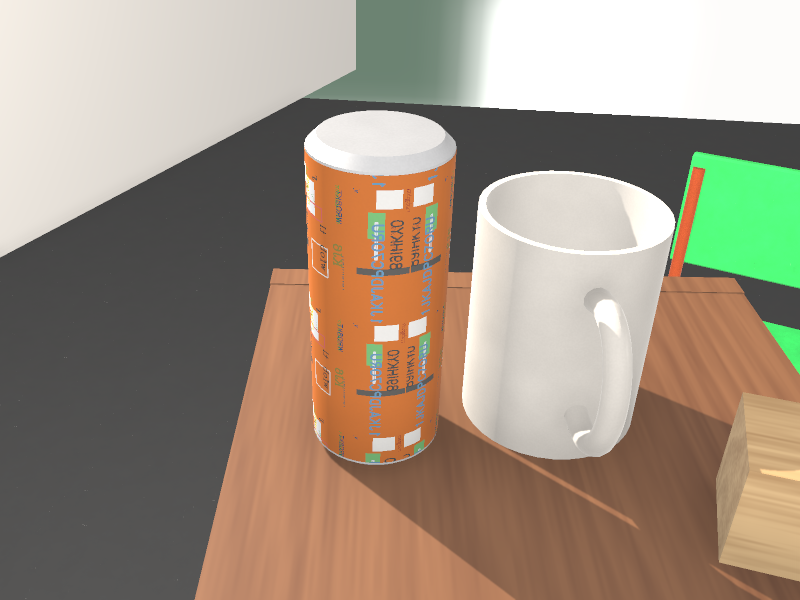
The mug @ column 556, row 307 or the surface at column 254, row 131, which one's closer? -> the mug @ column 556, row 307
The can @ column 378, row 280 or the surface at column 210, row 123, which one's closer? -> the can @ column 378, row 280
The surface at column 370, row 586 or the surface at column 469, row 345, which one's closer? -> the surface at column 370, row 586
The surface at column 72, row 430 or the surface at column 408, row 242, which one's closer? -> the surface at column 408, row 242
